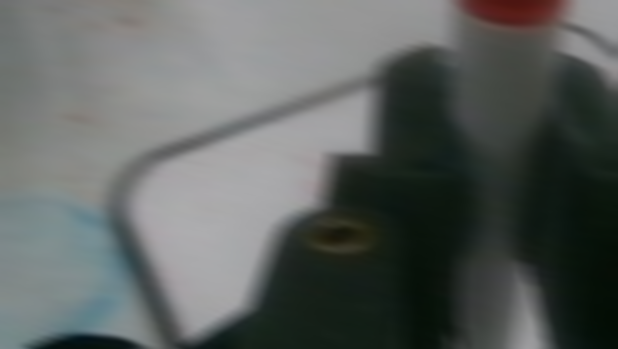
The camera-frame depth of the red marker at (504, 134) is 84 millimeters.
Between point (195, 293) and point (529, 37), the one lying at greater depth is point (195, 293).
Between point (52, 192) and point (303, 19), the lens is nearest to point (52, 192).
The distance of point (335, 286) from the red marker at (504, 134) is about 29 millimeters.
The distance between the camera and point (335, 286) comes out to 67 millimeters.
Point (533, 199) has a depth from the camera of 89 millimeters.
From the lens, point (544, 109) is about 83 millimeters away.
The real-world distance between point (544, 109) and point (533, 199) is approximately 12 millimeters.
